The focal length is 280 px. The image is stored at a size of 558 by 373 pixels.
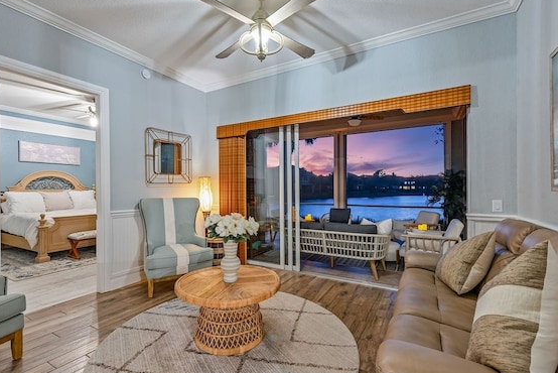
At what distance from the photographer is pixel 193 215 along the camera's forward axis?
3.89 meters

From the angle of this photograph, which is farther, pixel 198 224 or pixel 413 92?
pixel 198 224

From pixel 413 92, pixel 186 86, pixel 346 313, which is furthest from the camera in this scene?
pixel 186 86

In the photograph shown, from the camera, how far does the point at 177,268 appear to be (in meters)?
3.12

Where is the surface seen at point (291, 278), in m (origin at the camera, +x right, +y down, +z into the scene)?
(0.16, 1.23, 3.67)

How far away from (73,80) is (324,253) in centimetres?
371

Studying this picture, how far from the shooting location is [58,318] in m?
2.49

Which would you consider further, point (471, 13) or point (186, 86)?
point (186, 86)

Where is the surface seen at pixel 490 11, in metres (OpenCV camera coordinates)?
(2.05, -1.70, 2.83)

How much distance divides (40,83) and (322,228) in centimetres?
381

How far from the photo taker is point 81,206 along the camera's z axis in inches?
242

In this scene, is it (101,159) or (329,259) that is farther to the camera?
(329,259)

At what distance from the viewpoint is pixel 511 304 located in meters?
1.06

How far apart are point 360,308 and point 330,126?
3.94 m

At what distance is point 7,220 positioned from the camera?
15.7 ft

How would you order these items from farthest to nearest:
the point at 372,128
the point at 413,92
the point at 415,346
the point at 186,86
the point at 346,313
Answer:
1. the point at 372,128
2. the point at 186,86
3. the point at 413,92
4. the point at 346,313
5. the point at 415,346

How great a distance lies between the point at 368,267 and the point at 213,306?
119 inches

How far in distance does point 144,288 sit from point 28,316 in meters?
1.06

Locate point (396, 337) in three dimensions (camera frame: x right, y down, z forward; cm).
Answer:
(57, 74, 137)

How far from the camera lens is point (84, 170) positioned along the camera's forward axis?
6734 mm

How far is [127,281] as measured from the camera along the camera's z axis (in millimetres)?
3350

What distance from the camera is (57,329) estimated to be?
2.30 metres

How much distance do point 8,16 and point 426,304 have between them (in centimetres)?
416
